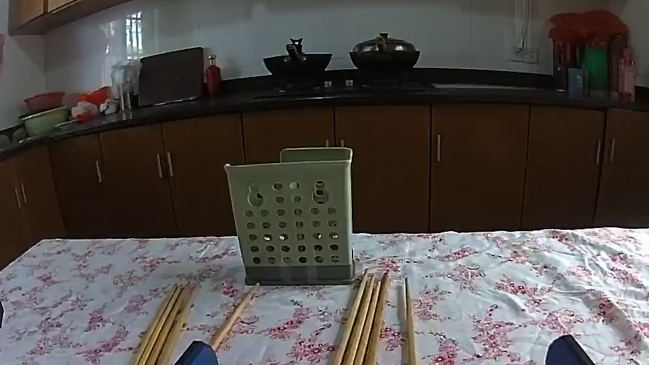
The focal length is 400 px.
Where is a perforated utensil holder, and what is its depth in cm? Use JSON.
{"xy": [293, 207], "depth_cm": 40.2}
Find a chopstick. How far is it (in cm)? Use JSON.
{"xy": [368, 279], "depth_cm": 44.4}
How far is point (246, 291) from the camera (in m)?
0.427
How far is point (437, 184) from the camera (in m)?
1.593
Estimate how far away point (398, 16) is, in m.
1.829
